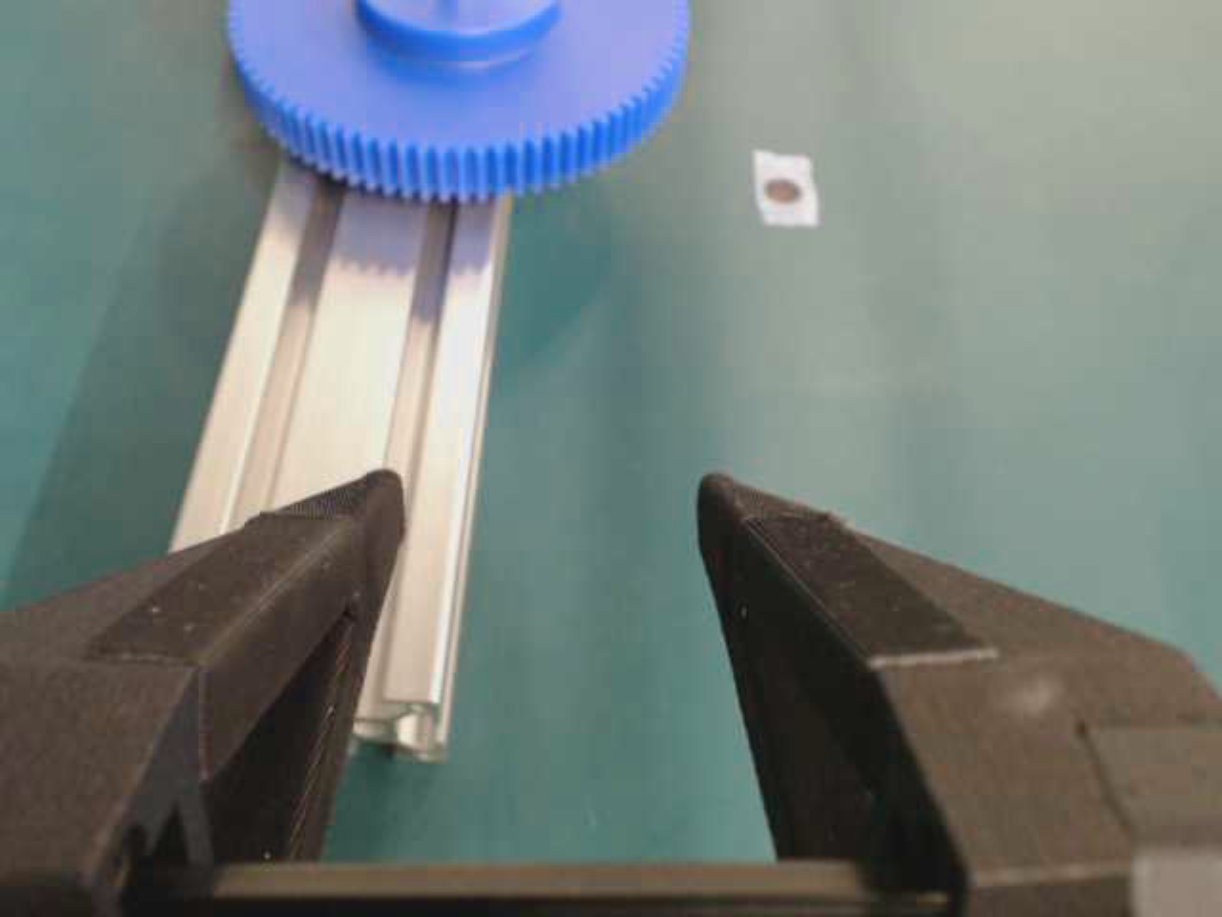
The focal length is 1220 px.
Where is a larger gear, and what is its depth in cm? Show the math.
Position in the image: (434, 100)
Edge pixels: (251, 100), (674, 100)
Size in pixels = 674 − 251 = 423 px
Real size ≈ 11.0 cm
Depth = focal length × real size ÷ size in pixels = 1220 × 11.0 ÷ 423 = 31.7 cm
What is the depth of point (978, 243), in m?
0.360
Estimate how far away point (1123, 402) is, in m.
0.325
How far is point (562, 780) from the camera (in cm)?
25.7
